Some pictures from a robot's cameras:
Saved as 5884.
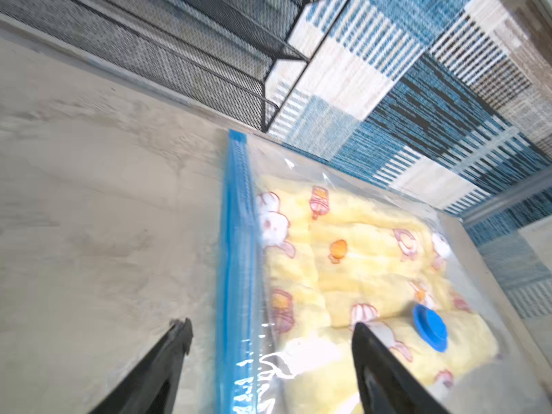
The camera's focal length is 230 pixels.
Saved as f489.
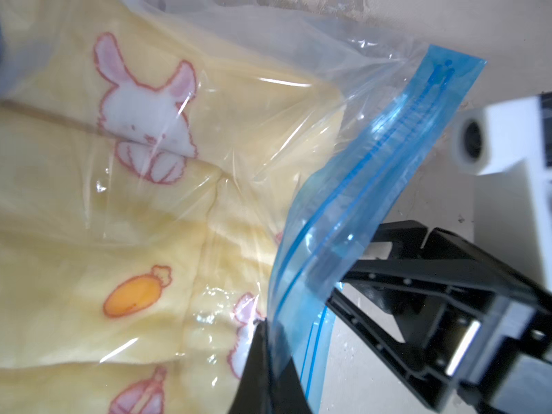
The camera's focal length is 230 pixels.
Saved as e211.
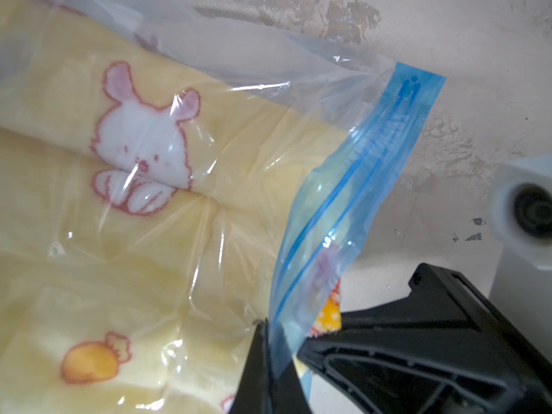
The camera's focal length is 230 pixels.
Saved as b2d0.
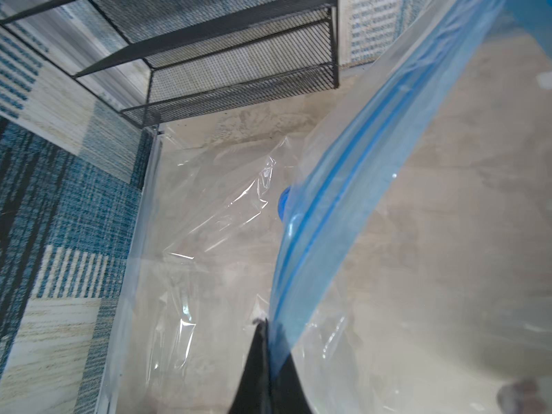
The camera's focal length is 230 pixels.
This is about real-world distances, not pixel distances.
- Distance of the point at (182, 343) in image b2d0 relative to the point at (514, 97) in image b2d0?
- 21.7 inches.
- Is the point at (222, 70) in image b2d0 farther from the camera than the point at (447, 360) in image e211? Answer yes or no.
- Yes.
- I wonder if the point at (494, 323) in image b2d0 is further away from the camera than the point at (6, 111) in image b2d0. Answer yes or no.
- No.
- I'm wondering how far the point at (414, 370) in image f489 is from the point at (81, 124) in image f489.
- 8.1 inches.
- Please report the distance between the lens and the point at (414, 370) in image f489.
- 4.5 inches.
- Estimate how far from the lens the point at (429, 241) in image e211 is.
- 9.7 inches.
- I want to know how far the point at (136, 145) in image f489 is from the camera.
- 5.0 inches.
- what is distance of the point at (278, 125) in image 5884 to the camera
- 18.4 inches.
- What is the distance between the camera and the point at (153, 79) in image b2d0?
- 16.3 inches.
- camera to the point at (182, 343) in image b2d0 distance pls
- 13.4 inches.
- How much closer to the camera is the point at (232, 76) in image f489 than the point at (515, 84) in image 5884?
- 11.8 inches.
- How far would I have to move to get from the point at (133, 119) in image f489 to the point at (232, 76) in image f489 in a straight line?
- 2.3 inches.
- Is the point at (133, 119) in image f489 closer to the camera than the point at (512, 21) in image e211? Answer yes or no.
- Yes.
